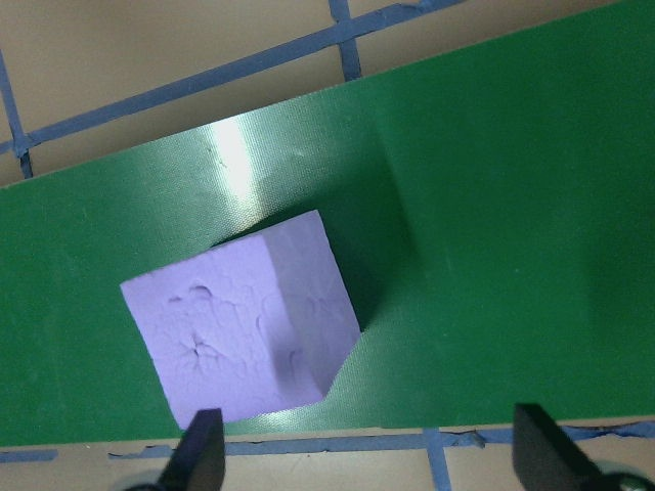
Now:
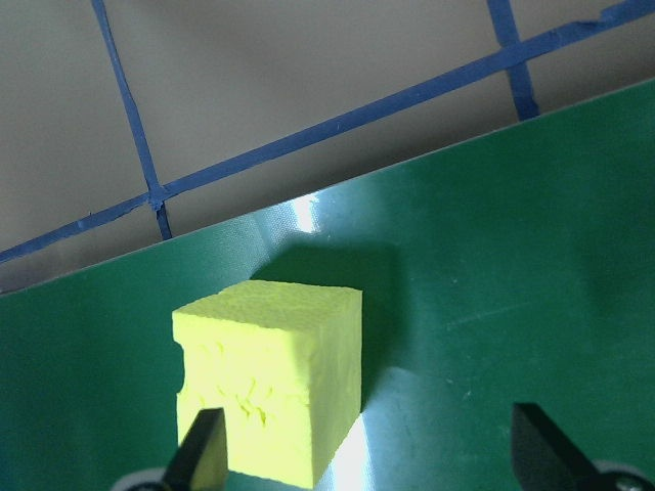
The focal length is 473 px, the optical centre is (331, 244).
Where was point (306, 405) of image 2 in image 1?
moved
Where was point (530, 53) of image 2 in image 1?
[359, 31]
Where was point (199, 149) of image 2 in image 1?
[61, 99]
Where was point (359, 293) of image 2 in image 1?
moved
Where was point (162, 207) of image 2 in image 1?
[26, 155]
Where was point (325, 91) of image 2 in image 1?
[179, 50]
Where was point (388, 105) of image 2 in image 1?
[235, 70]
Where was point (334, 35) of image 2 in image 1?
out of view
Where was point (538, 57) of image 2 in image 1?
[366, 35]
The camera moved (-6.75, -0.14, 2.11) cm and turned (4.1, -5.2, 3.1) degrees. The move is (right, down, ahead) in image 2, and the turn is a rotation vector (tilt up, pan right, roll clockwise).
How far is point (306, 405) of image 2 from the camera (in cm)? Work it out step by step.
In image 1: it moved, so can't triangulate
Depth ≈ 16.9 cm
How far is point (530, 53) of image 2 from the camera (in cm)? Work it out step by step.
In image 1: (359, 31)
Lens distortion: small
With the camera's turn undone = (359, 31) rotated by (-4.1, 5.2, -3.1) degrees = (390, 67)
Parallax in x = 390 - 530 = -140 px
Pixels from centre = 390 - 331 = 59 px
Depth = (focal length × move right - pixels from centre × move ahead) / parallax = (473 × (-6.75) - 59 × 2.11) / (-140) = (-3192.75 - 124.49) / (-140) = -3317.24 / (-140) = 23.7 cm
